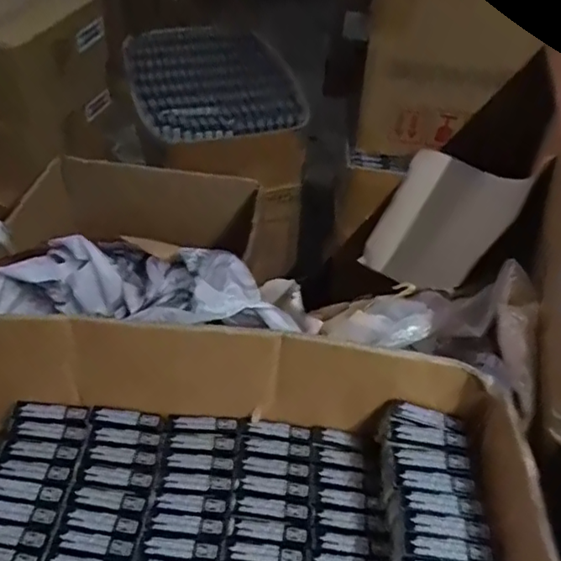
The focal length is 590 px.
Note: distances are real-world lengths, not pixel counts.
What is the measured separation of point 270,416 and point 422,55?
27.87 inches

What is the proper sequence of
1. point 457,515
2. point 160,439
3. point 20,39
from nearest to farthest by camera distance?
1. point 457,515
2. point 160,439
3. point 20,39

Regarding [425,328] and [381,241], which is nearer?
[425,328]

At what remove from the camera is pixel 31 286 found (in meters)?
0.708

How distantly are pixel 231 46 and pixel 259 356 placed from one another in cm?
93.8

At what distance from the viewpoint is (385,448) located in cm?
53.3

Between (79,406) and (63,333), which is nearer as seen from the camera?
(63,333)

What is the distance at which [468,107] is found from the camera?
3.439 feet

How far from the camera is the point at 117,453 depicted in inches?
22.33

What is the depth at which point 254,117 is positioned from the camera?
125.2 centimetres

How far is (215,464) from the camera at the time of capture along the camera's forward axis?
0.566m

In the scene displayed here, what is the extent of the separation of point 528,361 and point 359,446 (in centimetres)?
25.6

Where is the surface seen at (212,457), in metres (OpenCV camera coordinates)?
(-0.066, 0.170, 0.569)

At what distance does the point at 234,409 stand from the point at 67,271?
0.292 m

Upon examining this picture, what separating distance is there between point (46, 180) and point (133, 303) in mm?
408

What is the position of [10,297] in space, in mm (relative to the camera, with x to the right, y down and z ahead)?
(-323, 21, 706)

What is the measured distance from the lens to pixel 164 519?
1.730 feet

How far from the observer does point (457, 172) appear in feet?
3.446

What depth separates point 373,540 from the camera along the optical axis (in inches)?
20.42

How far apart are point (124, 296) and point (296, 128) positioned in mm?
640

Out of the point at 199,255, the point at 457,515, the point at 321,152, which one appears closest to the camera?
the point at 457,515

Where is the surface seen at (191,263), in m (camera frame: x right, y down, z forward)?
(-0.111, -0.021, 0.735)

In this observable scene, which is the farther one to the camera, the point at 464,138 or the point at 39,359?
the point at 464,138
